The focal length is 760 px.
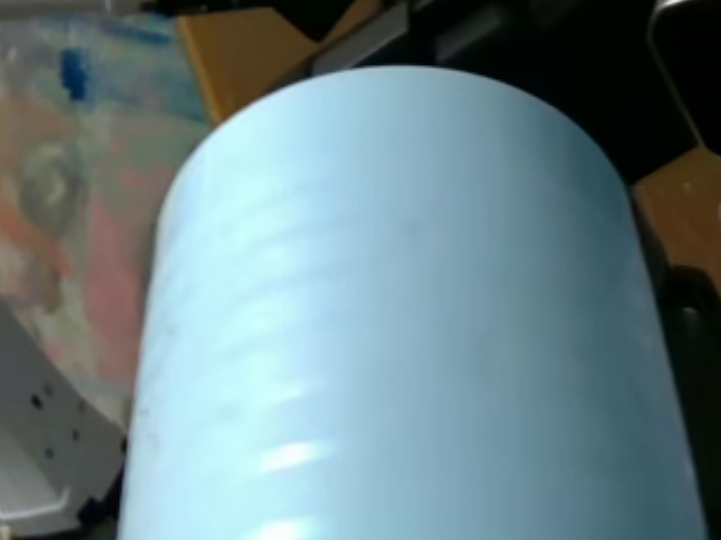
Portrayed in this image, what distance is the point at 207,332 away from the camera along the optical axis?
8.2cm

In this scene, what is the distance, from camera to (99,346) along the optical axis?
3.534ft

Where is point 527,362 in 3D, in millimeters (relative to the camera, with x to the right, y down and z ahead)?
(16, 9, 73)

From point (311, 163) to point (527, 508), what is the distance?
4.5 centimetres

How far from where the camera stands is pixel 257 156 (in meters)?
0.092

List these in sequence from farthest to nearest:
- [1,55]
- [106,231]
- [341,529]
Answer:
[106,231], [1,55], [341,529]

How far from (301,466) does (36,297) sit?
1.054m

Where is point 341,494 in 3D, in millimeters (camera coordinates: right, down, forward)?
(-2, 19, 65)

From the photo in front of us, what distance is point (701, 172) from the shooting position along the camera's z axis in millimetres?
868

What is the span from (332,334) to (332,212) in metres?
0.015

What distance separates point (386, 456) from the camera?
0.218ft

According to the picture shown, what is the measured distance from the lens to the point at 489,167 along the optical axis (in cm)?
8.7

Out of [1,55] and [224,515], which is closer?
[224,515]

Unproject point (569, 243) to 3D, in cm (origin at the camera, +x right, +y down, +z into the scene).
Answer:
(2.4, -0.3, 8.5)

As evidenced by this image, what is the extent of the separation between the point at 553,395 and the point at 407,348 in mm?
15

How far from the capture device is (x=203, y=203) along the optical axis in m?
0.094

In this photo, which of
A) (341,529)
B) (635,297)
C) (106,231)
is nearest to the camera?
(341,529)

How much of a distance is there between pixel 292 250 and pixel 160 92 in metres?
0.884

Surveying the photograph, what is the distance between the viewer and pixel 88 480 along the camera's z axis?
42.4 cm

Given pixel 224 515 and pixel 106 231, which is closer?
pixel 224 515

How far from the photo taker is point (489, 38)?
0.519 feet

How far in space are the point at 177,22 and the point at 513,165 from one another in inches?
33.15
